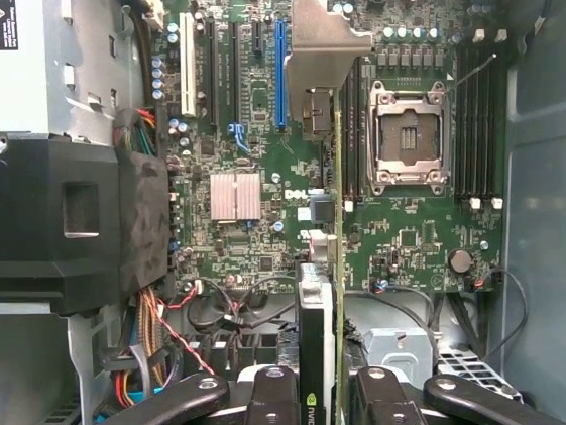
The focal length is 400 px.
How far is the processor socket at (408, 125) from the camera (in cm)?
36.1
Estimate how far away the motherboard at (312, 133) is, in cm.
36.2
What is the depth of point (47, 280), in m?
0.223
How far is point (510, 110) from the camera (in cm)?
36.1
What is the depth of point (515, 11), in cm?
34.6
